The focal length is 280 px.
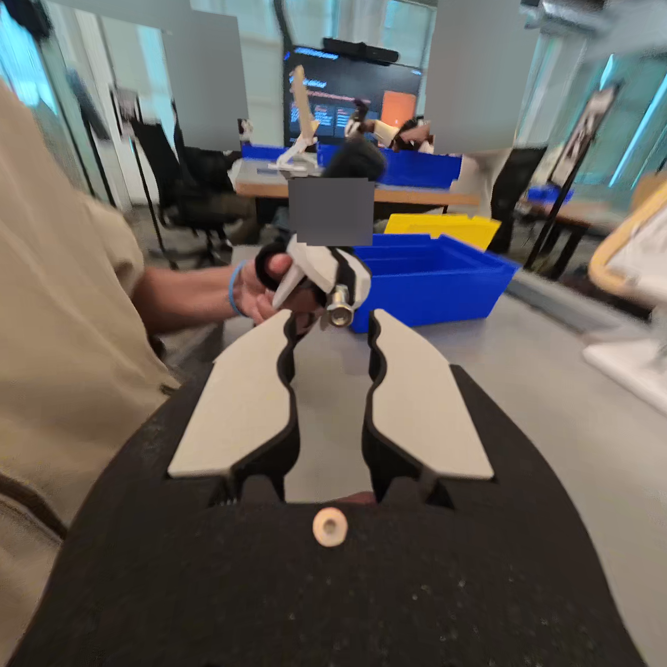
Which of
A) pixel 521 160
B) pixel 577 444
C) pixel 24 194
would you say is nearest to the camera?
pixel 24 194

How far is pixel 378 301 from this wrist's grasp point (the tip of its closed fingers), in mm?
278

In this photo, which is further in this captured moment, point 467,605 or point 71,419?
point 71,419

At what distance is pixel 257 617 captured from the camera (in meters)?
0.040

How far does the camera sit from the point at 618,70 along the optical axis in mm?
4424

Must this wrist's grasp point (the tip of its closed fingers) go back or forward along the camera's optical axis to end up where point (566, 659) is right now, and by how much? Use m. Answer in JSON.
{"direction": "back", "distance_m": 0.107}

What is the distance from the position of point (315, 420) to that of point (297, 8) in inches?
207.15

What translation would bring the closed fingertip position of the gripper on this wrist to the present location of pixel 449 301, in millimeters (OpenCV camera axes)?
(189, -42, 313)

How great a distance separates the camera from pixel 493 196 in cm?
152.0

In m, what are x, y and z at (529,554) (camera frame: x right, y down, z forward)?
(0.035, 0.039, 0.049)

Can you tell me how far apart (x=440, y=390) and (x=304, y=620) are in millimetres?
61

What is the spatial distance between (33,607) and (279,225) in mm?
271

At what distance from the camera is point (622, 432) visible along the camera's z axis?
30.8 centimetres

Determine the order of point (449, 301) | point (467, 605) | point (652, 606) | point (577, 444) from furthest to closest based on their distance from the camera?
1. point (449, 301)
2. point (577, 444)
3. point (652, 606)
4. point (467, 605)

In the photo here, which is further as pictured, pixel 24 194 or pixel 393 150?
pixel 393 150

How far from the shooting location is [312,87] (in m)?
3.168

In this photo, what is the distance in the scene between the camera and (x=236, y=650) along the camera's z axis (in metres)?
0.037

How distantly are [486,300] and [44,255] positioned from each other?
55.8 centimetres

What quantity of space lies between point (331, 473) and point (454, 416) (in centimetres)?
20.6

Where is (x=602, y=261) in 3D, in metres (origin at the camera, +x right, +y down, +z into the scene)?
(0.374, -0.100, 0.388)

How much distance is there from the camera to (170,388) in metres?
0.332

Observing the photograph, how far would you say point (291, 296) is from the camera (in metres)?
0.247

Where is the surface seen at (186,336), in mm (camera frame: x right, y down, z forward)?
(-237, 5, 449)

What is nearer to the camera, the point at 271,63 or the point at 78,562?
the point at 78,562

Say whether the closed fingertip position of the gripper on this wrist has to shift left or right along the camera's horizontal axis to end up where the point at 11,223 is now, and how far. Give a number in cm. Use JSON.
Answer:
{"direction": "left", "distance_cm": 23.1}

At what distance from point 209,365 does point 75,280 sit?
247 millimetres

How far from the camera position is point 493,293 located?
0.477 metres
